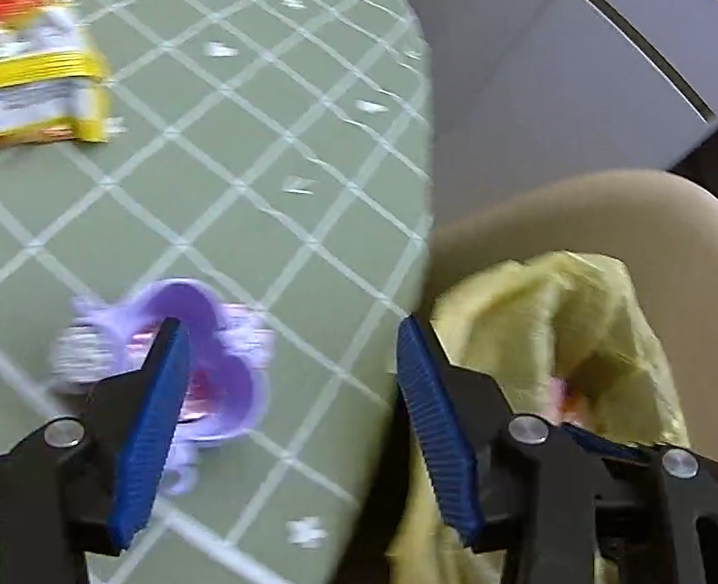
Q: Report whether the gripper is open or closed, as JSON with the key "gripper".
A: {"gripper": "open"}
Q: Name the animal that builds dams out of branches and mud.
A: The beaver
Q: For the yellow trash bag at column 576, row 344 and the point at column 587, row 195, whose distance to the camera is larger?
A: point at column 587, row 195
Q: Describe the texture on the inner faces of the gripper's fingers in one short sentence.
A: The inner faces are blue with fine ridges.
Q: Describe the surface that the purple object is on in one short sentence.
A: It is on a green surface with a curved edge and crossing pale lines.
